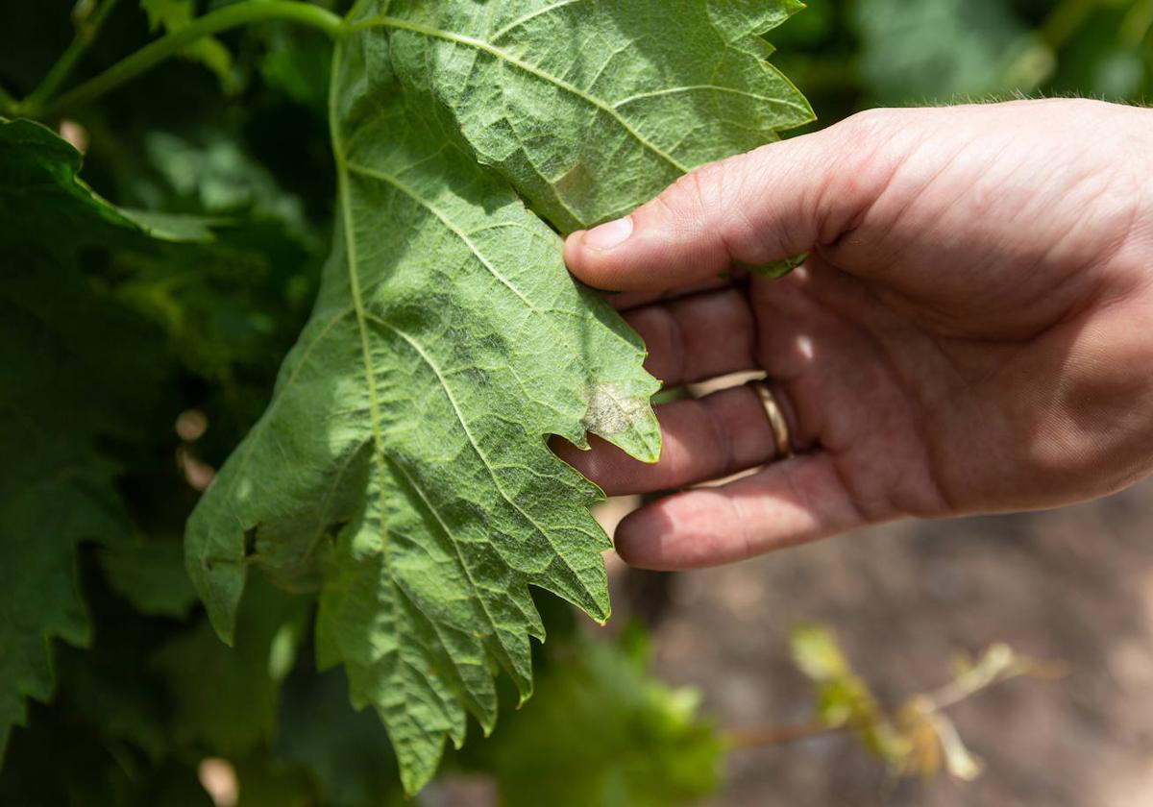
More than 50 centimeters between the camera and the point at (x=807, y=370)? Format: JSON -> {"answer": false}
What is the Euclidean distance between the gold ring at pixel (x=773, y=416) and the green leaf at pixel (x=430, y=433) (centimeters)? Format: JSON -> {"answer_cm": 9.7}
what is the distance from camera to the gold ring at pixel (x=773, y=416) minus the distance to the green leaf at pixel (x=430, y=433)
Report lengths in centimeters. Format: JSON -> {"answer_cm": 6.2}
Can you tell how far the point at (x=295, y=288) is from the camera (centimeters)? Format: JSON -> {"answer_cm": 38.6}
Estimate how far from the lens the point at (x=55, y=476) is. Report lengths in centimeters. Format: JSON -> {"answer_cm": 33.8}
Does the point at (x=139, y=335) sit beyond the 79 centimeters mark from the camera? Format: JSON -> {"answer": false}
